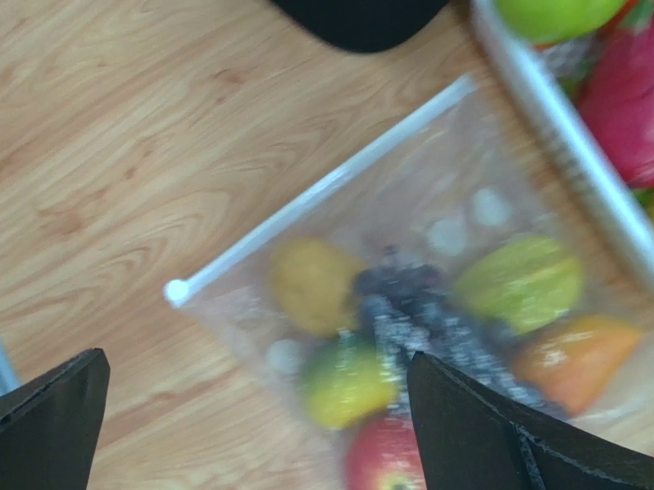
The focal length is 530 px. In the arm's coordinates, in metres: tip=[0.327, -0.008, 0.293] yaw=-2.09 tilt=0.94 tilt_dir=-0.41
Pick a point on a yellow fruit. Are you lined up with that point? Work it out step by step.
Yellow fruit: at (316, 269)
Spot straight below the gripper: (310, 343)
Error right in the image ≈ 0.005 m
Error up in the image ≈ 0.057 m
Image right, in the arm's axes = (cos(yaw), sin(yaw)) = (cos(-2.09), sin(-2.09)) = (-0.496, -0.868)
Image up, in the arm's axes = (-sin(yaw), cos(yaw)) = (0.868, -0.496)
Move = error right × image right + error up × image up = 0.005 × (-0.496, -0.868) + 0.057 × (0.868, -0.496) = (0.047, -0.033) m
Goal = tip + move = (0.327, -0.008) + (0.047, -0.033) = (0.374, -0.041) m
Length of the move = √(0.047² + (-0.033)²) = 0.057 m
Lined up (within 0.02 m)? 0.057 ≥ 0.02, so no
